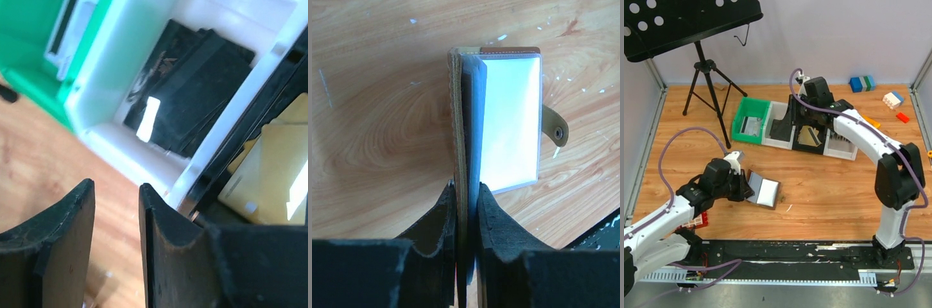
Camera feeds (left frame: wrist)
(1) How far are the tips of the gripper jaws from the white bin at (127, 71)?
Solution: 5.4 inches.
